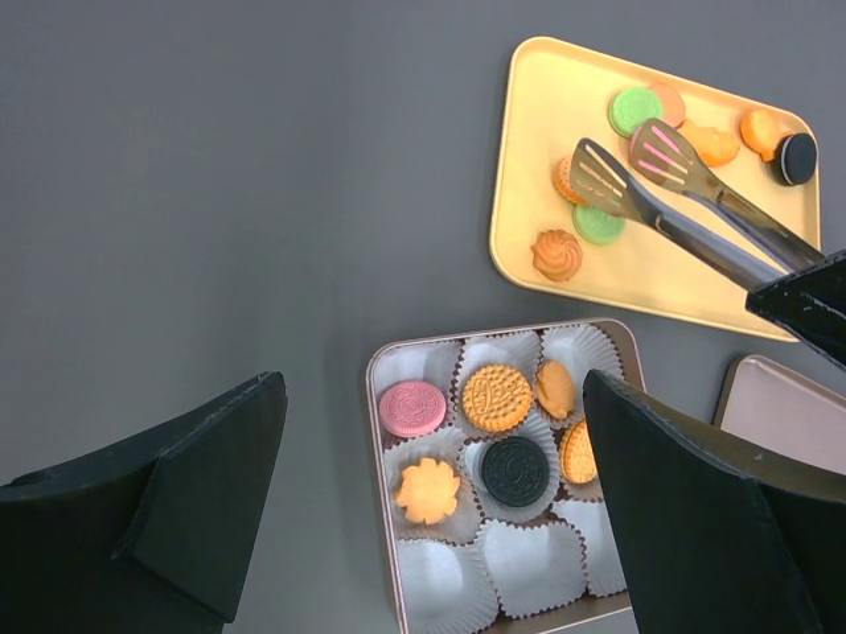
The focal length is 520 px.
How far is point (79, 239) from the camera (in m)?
0.334
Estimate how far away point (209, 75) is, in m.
0.372
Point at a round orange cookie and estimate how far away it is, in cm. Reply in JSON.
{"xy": [497, 398], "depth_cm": 35.0}
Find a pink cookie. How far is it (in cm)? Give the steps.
Pixel: (413, 408)
Edge pixels: (378, 409), (446, 409)
Size in the image = 446 - 378 = 68 px
Actual size ≈ 4.4 cm
Distance from the camera = focal length * actual size / size in the image = 520 * 4.4 / 68 = 33.6 cm
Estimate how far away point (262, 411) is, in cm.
13.1
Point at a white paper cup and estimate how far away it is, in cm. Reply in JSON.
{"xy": [529, 562], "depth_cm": 33.9}
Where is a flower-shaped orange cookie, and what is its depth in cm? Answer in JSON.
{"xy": [427, 489], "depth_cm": 34.0}
